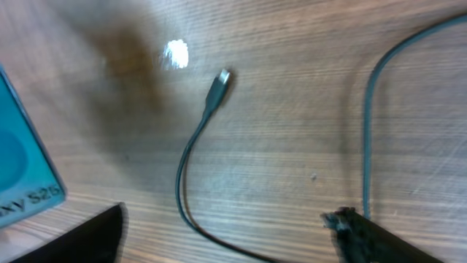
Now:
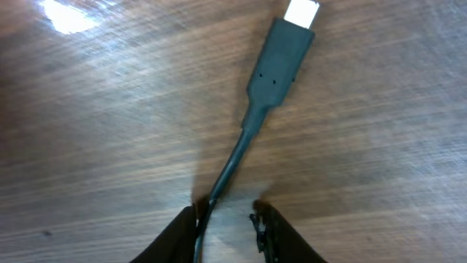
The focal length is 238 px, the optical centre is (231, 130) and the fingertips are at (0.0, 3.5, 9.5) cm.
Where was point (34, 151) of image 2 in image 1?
[131, 114]
